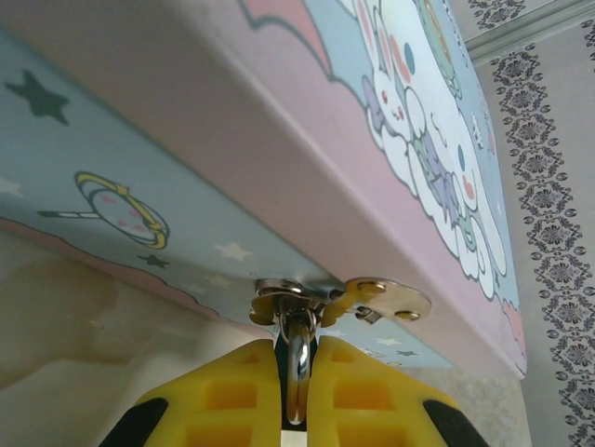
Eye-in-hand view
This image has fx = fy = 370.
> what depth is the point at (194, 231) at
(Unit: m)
0.062 metres
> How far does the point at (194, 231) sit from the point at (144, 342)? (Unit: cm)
5.4 centimetres
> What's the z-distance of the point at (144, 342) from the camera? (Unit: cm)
10.0 centimetres
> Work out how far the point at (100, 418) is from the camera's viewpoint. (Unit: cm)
8.8 centimetres
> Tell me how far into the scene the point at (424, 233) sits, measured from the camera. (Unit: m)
0.064 metres
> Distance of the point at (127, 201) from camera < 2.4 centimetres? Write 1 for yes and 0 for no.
0
